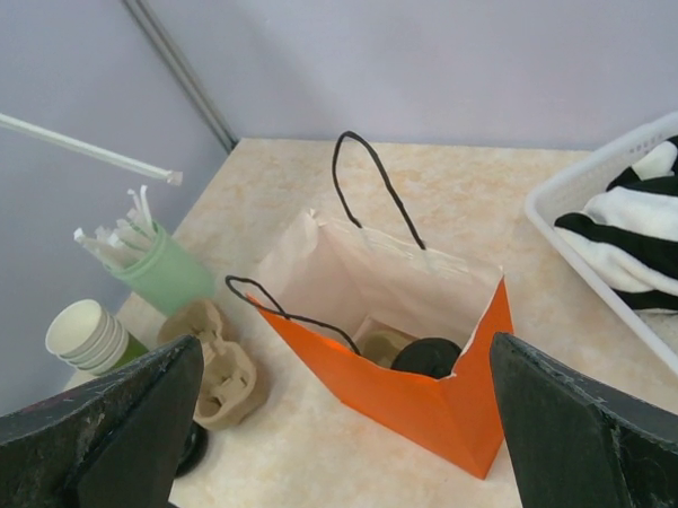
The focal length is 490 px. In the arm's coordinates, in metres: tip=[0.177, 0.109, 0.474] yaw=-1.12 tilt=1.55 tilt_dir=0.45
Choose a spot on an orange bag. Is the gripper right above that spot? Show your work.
Orange bag: at (346, 277)
Spot straight below the gripper: below the image
Gap right in the image ~ -0.106 m
Gap up in the image ~ 0.281 m
Image right, in the arm's axes = (cos(yaw), sin(yaw)) = (cos(-1.12), sin(-1.12)) = (0.436, -0.900)
Image up, in the arm's axes = (-sin(yaw), cos(yaw)) = (0.900, 0.436)
Move = gap right * image right + gap up * image up = -0.106 * (0.436, -0.900) + 0.281 * (0.900, 0.436) = (0.207, 0.218) m
Goal = tip + move = (0.177, 0.109) + (0.207, 0.218) = (0.384, 0.327) m
Length of the move = sqrt(0.207**2 + 0.218**2) = 0.301 m
Lined up (within 0.02 m)? 0.301 >= 0.02, so no
